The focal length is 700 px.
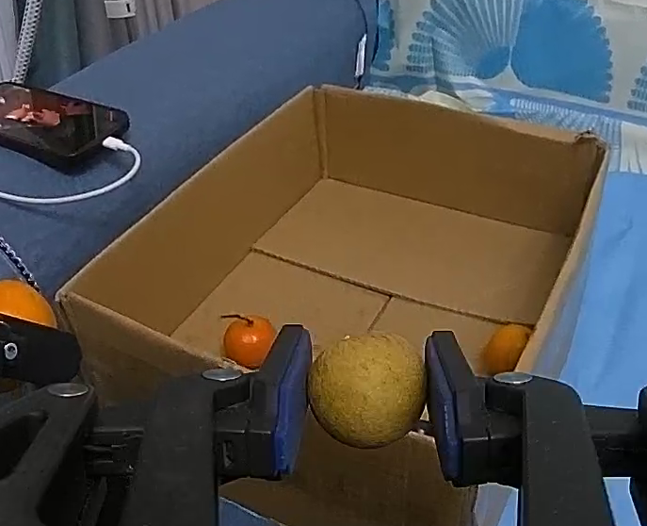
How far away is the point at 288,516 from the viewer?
42.8 centimetres

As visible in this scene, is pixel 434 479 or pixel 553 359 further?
pixel 553 359

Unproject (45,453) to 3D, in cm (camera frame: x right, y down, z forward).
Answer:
(-3.4, 2.4, 7.9)

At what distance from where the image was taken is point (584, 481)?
0.233 ft

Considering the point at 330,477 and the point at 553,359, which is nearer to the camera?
the point at 330,477

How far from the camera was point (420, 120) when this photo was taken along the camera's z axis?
0.626 metres

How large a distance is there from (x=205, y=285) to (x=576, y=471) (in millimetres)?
520

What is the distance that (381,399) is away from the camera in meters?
0.124

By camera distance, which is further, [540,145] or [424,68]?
[424,68]

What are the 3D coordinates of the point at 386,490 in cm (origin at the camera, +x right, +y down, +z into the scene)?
(3.2, 12.3, 36.5)

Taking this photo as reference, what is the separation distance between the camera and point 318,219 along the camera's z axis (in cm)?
66.2

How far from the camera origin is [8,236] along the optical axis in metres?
0.463

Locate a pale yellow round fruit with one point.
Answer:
(368, 390)

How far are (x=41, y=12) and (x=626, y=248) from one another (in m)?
0.909

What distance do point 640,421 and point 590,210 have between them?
1.341 ft

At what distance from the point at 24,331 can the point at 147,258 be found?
332 millimetres

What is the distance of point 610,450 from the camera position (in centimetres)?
9.1

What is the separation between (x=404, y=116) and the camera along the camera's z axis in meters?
0.633
